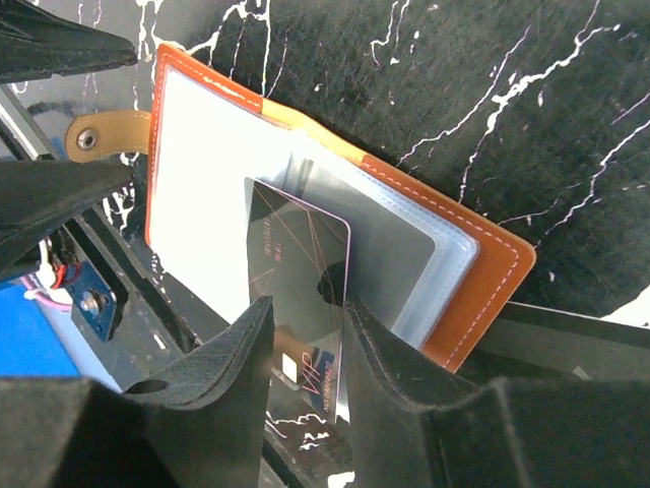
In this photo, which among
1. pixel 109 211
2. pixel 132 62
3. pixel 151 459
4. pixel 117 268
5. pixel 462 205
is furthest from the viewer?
pixel 117 268

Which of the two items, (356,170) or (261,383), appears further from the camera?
(356,170)

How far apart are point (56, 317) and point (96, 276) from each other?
0.15m

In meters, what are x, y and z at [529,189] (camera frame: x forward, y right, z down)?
(0.116, 0.054, -0.014)

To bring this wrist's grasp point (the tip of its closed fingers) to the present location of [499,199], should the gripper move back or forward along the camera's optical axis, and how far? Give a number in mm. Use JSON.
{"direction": "back", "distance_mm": 27}

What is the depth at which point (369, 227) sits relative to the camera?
0.14 metres

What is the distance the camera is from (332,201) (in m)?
0.15

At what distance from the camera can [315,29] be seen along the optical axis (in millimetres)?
139

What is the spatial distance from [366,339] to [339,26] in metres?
0.09

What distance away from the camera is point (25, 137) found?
31.3cm

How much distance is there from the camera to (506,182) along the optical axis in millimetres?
119

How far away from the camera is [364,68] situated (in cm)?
13.4

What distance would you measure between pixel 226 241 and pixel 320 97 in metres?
0.07

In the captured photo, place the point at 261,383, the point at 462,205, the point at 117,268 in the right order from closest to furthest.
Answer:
the point at 261,383, the point at 462,205, the point at 117,268

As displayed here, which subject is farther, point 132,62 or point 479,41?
point 132,62

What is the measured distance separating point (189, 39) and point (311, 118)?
67 mm

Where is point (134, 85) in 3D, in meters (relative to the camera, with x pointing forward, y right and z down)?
(0.208, -0.091, -0.076)

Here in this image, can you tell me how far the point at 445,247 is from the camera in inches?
5.01

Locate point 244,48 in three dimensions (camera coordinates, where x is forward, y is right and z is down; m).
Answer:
(0.159, -0.029, -0.071)

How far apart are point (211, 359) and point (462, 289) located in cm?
7.8

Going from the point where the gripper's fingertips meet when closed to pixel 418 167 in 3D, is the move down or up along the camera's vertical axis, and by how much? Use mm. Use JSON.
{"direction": "up", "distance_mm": 44}

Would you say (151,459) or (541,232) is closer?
(151,459)

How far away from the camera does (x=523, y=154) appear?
0.12 meters

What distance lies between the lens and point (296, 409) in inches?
8.45

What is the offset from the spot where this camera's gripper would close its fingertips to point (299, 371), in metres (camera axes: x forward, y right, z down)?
(0.026, -0.004, 0.030)

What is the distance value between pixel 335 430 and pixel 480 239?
0.12 m

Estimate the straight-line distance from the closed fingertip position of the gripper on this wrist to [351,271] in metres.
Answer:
0.02
